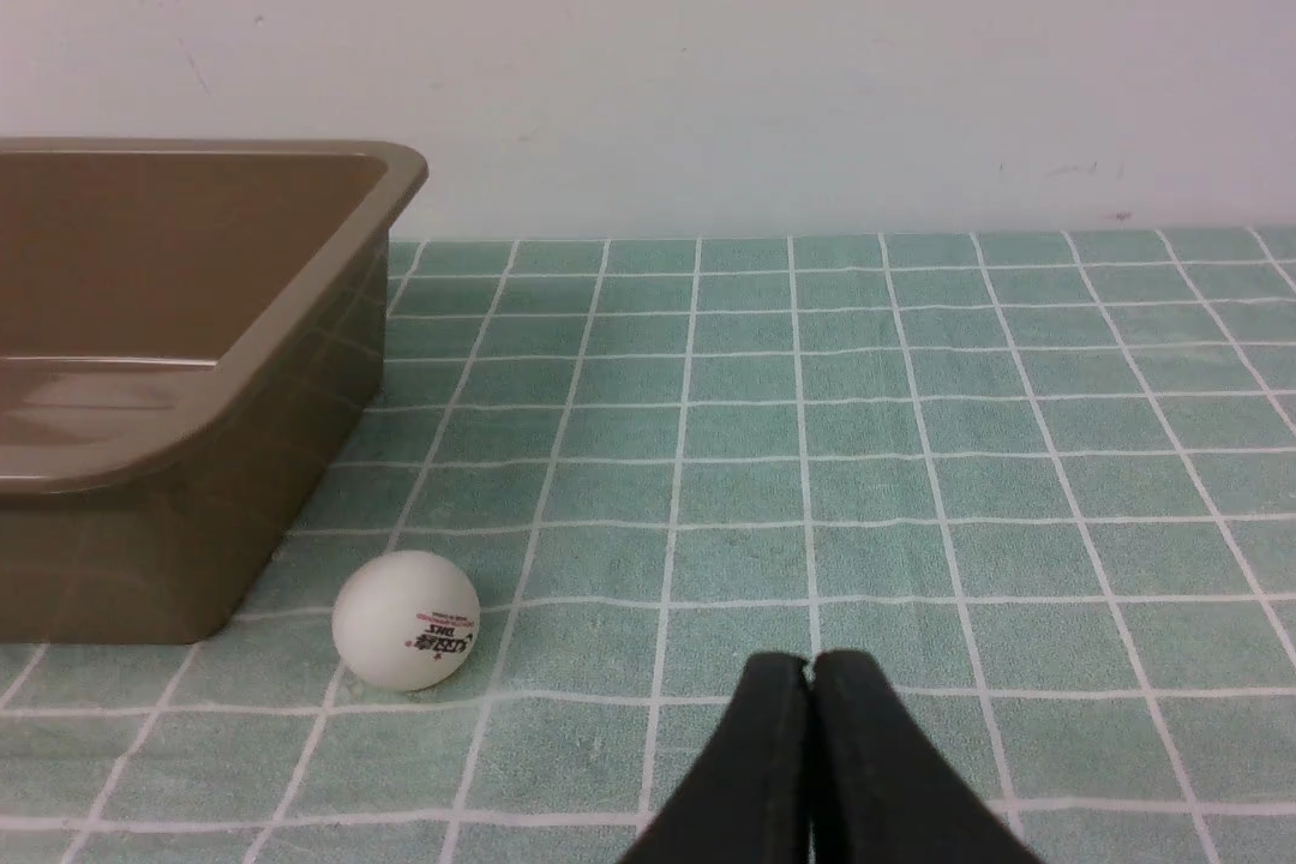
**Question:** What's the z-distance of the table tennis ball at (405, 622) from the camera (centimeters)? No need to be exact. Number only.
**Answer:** 30

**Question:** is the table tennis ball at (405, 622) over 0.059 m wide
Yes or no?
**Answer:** No

